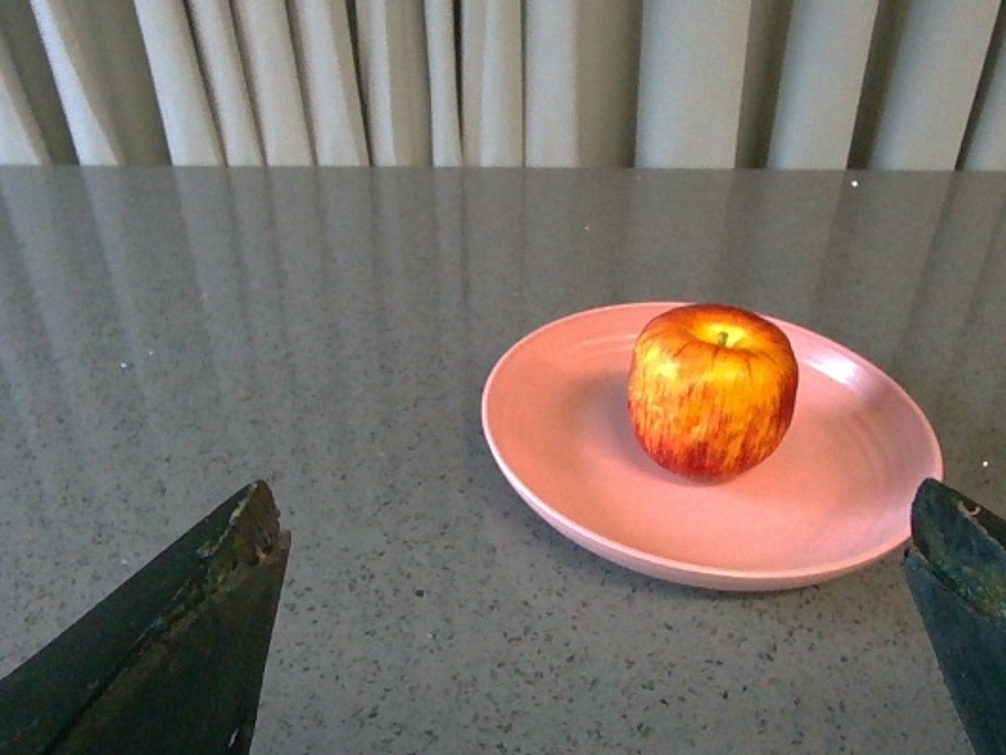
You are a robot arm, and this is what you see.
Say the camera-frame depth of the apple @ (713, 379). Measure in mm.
290 millimetres.
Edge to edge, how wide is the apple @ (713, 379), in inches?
2.6 inches.
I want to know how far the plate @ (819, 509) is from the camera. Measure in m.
0.310 metres.
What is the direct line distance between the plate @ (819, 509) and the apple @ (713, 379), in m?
0.077 metres.
